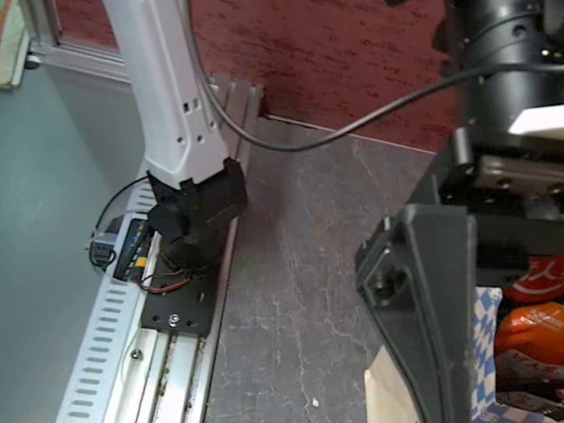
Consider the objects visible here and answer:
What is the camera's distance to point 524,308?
14.18 inches

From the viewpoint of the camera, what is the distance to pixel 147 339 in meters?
0.58

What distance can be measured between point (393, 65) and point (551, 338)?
52.7 centimetres

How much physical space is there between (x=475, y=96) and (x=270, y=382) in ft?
1.42

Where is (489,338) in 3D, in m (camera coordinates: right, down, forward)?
(0.142, 0.080, 0.333)

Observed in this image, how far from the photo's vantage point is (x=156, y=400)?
550 millimetres

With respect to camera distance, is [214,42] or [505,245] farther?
[214,42]

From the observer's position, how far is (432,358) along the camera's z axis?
0.15 meters

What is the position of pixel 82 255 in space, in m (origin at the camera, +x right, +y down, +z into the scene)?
(-0.215, 0.052, 0.642)

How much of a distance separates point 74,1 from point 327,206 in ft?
1.39

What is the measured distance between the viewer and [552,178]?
0.554 ft

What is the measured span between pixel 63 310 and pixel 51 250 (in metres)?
0.07

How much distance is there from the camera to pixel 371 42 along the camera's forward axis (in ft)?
2.55

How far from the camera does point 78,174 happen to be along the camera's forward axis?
2.338ft

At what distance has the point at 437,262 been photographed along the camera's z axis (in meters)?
0.15

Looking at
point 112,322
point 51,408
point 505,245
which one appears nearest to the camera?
point 505,245

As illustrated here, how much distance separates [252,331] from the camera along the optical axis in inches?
23.78

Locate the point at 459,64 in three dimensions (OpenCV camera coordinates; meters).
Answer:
(0.077, -0.058, 0.224)

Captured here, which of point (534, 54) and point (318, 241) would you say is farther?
point (318, 241)

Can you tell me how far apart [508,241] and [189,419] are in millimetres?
434

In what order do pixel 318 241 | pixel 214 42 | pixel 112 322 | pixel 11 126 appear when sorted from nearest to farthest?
pixel 112 322 → pixel 318 241 → pixel 11 126 → pixel 214 42

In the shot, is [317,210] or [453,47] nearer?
[453,47]

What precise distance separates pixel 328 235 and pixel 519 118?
52.3 cm
